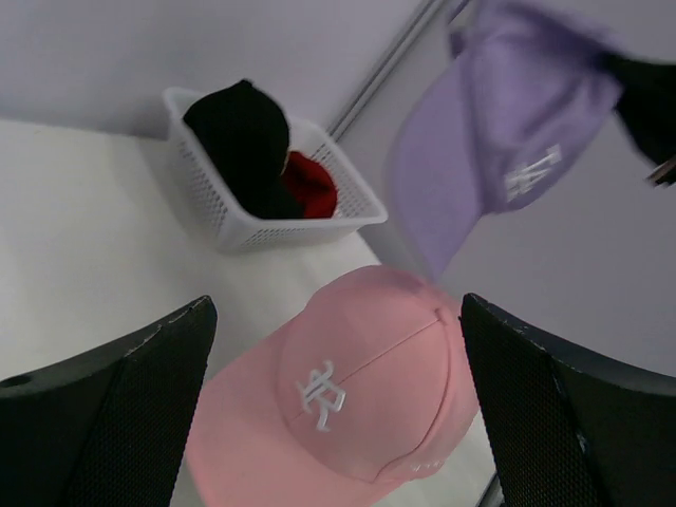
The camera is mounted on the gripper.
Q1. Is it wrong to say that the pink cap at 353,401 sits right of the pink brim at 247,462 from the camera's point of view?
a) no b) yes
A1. a) no

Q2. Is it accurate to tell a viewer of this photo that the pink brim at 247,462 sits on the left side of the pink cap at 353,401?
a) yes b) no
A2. a) yes

